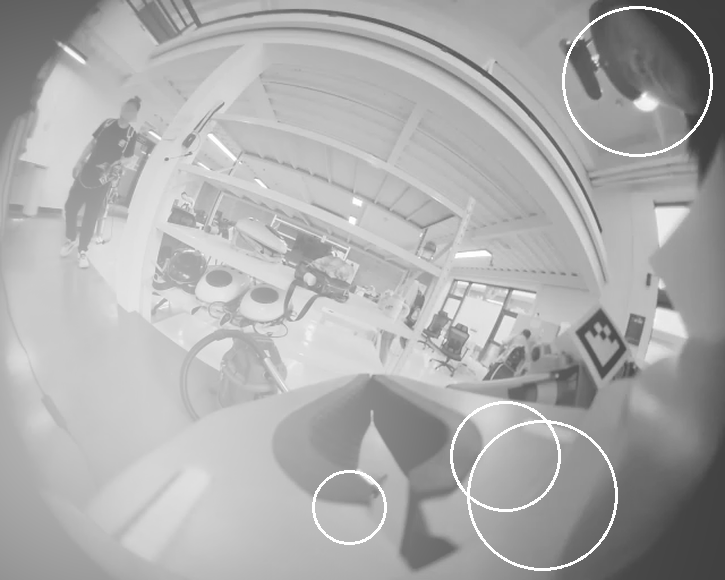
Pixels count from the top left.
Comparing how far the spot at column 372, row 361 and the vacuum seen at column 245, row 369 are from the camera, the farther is the spot at column 372, row 361.
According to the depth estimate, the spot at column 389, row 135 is 159 cm from the camera.
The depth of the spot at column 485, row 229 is 261 cm.
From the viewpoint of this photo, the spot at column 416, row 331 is 104 cm away.
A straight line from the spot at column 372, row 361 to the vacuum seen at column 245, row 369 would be 88 cm long.
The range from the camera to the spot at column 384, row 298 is 134 cm.
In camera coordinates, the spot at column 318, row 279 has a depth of 95 cm.
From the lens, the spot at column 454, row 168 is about 177 cm away.
